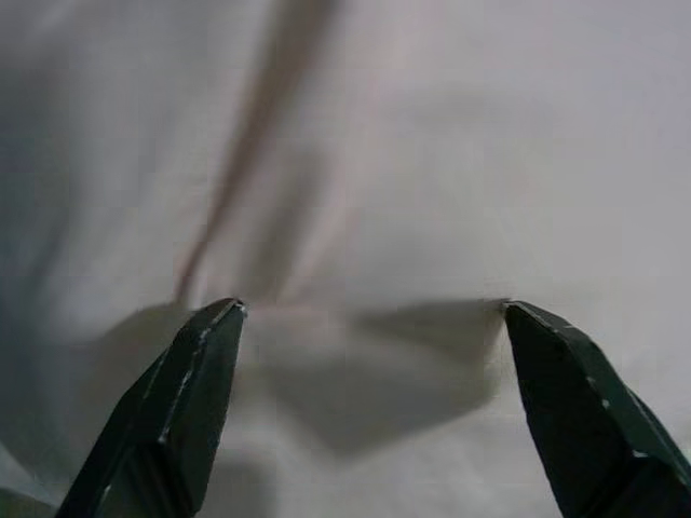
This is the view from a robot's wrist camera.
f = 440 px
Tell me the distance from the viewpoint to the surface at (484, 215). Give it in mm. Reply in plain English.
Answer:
Roughly 107 millimetres.
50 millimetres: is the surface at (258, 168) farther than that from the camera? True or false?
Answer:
true
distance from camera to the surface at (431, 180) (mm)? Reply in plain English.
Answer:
Looks like 103 millimetres.
